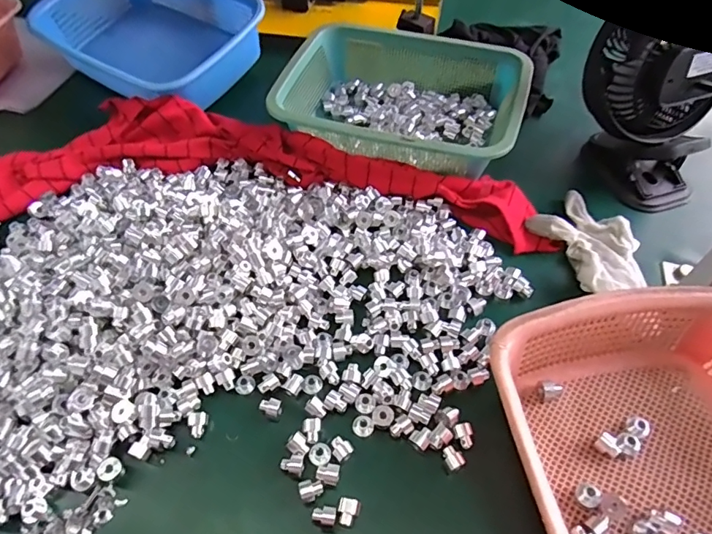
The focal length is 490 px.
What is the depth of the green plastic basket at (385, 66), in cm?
57.4
